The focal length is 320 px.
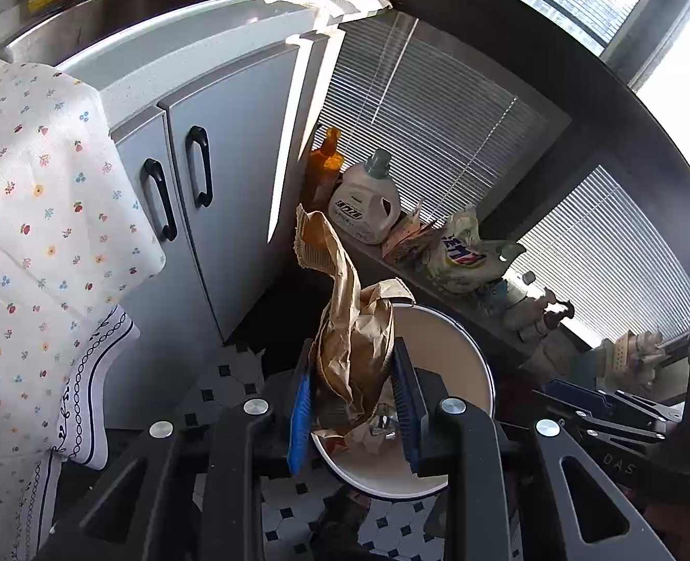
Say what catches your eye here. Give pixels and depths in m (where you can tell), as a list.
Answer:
- crumpled brown paper bag (346, 344): 0.103 m
- flowered cloth (16, 221)
- white trash bin (476, 376): 0.411 m

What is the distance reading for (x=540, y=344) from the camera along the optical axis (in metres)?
0.774

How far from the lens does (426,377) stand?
3.58 inches

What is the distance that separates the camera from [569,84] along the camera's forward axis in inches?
14.38

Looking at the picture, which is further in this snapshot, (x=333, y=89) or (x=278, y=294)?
(x=278, y=294)

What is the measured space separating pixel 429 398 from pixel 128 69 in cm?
25.9

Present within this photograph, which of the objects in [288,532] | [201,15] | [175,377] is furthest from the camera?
[288,532]

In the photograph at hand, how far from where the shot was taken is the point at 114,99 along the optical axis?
146 millimetres

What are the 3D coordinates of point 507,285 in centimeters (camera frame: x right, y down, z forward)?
(41.3, 1.7, 73.6)

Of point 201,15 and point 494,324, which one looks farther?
point 494,324

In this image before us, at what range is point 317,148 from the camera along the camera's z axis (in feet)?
2.227

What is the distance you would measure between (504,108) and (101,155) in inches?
24.10

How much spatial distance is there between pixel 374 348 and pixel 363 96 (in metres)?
0.629

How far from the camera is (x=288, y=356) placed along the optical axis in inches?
37.85

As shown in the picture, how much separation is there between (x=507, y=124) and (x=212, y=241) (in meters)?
0.571

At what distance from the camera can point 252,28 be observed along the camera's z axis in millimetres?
212

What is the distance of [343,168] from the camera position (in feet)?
2.428

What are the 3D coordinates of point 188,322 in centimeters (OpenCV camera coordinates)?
(-29.7, 8.1, 55.0)
